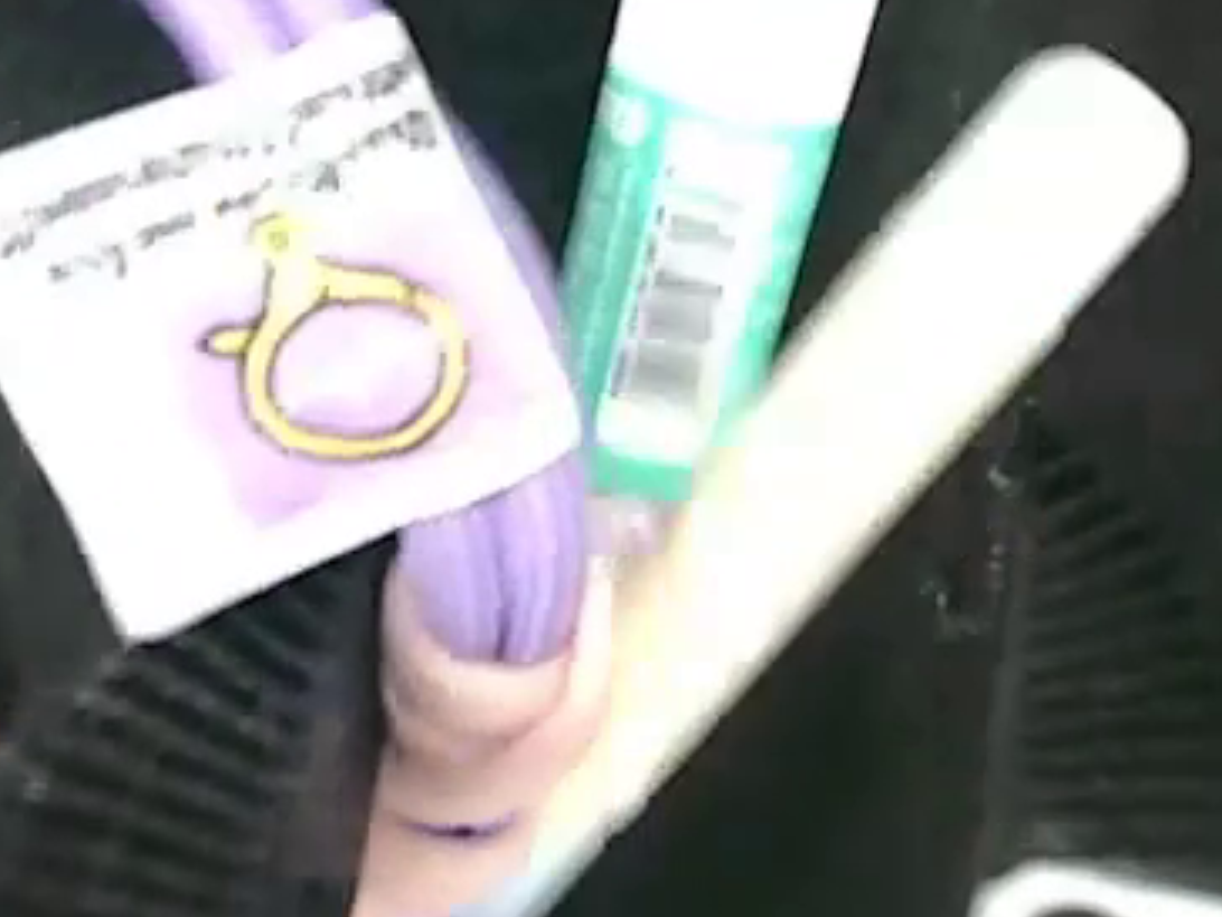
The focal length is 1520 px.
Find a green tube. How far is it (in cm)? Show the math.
Pixel: (696, 203)
Edges: (576, 207), (799, 255)
Apparent size = √((799 − 576)² + (255 − 207)²) = 228 px
Physical size ≈ 2.0 cm
Depth = focal length × physical size ÷ apparent size = 1520 × 2.0 ÷ 228 = 13.3 cm
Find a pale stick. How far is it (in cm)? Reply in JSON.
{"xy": [948, 287], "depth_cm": 13.7}
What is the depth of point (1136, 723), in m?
0.093
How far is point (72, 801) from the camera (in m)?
0.090
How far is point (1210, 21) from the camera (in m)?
0.141
